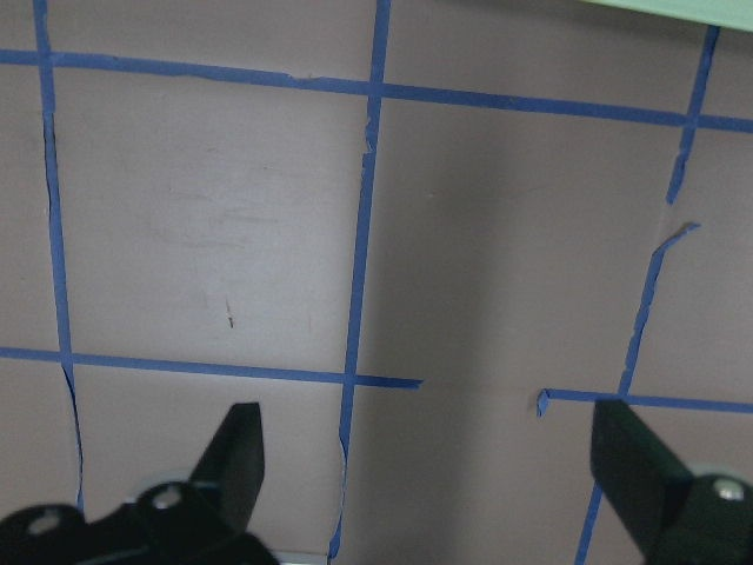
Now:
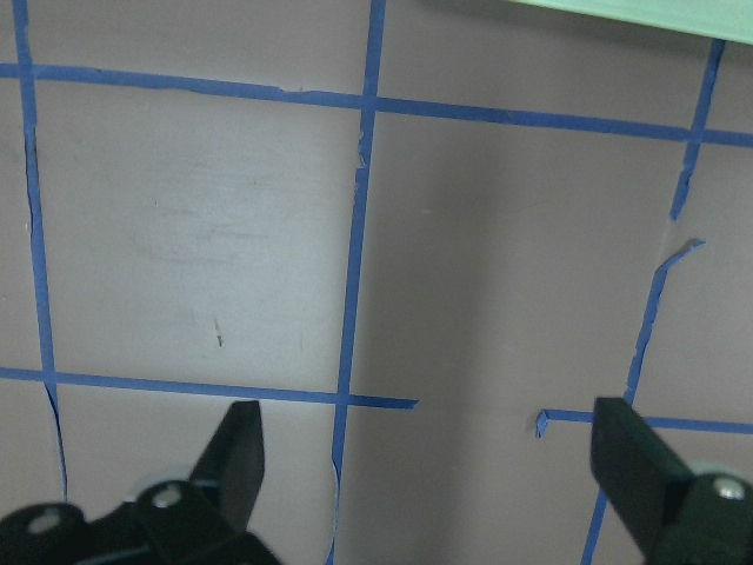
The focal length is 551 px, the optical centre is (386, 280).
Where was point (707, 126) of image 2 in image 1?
[702, 111]
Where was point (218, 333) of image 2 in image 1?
[229, 315]
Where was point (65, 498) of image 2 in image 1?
[79, 480]
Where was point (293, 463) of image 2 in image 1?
[302, 441]
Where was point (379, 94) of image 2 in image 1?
[385, 81]
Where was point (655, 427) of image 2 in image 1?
[653, 406]
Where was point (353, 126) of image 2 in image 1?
[360, 112]
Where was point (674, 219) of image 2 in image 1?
[670, 203]
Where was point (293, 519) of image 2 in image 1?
[302, 497]
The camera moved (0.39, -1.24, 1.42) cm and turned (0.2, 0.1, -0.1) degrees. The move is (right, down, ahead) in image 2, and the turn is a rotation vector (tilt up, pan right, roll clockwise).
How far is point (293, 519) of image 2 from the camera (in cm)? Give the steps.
Same point in image 1: (302, 497)
Lens distortion: small
Corrected for the turn = (302, 497) rotated by (-0.2, -0.1, 0.1) degrees = (301, 499)
Shift in y = 499 - 519 = -20 px
Pixels from centre = 499 - 280 = 219 px
Depth = (focal length * move down - pixels from centre * move ahead) / shift = (551 * (-1.24) - 219 * 1.42) / (-20) = (-683.24 - 310.98) / (-20) = -994.22 / (-20) = 49.7 cm
